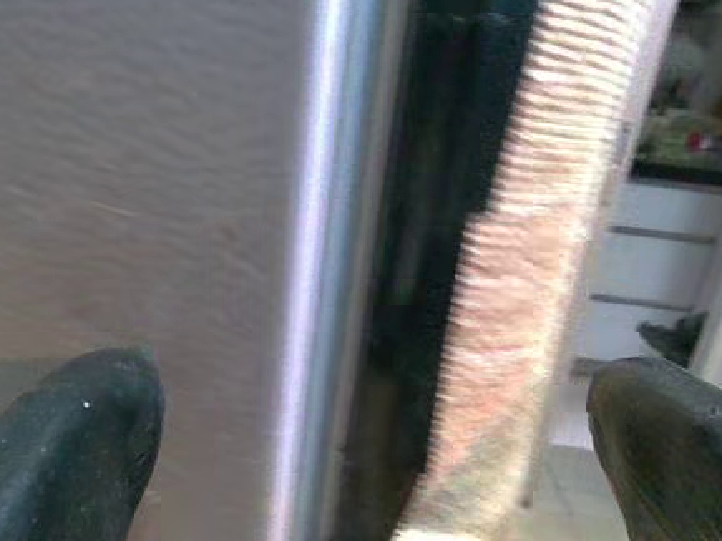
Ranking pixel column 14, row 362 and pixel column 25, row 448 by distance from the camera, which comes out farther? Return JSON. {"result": "pixel column 14, row 362"}
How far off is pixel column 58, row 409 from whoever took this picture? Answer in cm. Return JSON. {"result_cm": 7.2}
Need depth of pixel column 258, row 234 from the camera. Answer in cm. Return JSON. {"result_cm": 10.5}
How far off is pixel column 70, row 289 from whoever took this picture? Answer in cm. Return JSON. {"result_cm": 10.5}
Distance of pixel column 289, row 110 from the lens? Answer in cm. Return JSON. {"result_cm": 9.8}
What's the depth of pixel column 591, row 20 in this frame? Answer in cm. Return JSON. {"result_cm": 9.8}
